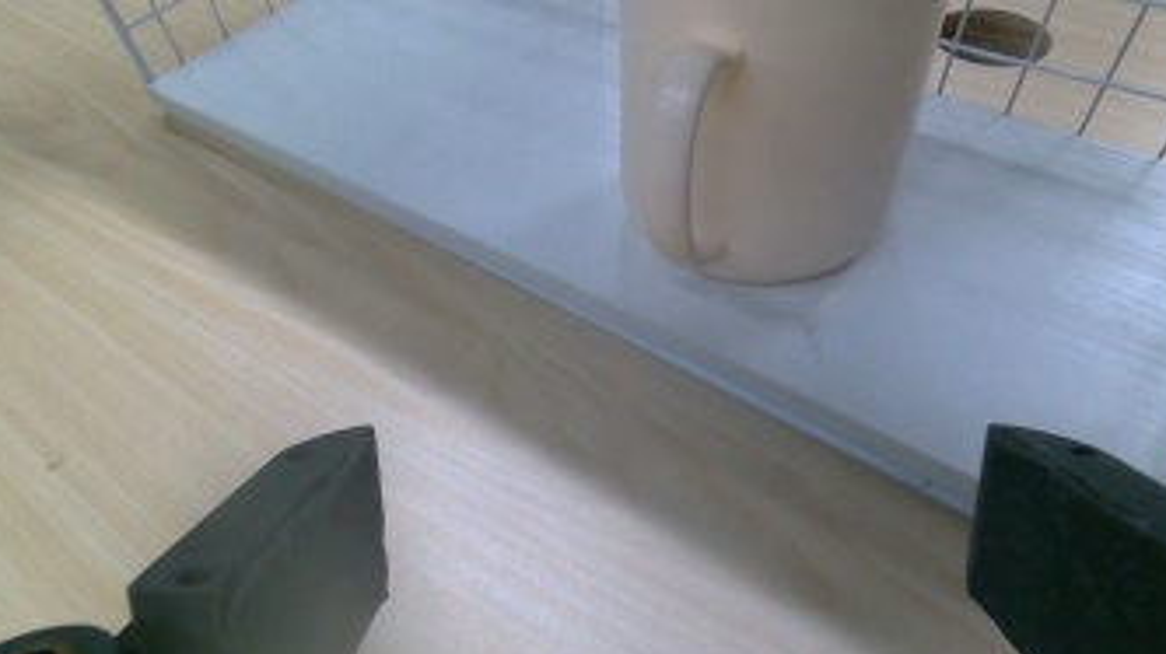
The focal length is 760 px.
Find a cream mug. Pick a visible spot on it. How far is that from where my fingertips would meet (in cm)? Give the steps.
Where the fingertips would meet: at (667, 477), depth ≈ 11.2 cm
Cream mug: at (779, 131), depth ≈ 17.8 cm
Ahead = object depth - fingertip depth = 17.8 - 11.2 = 6.6 cm
Right of the fingertips ≈ 3.2 cm
Down from the fingertips ≈ -7.7 cm
Straight-line distance = √(ahead² + right² + down²) = √(6.6² + 3.2² + (-7.7)²) = 10.6 cm
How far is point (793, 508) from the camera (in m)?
0.199
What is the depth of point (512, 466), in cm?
21.2
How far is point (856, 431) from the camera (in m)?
0.198
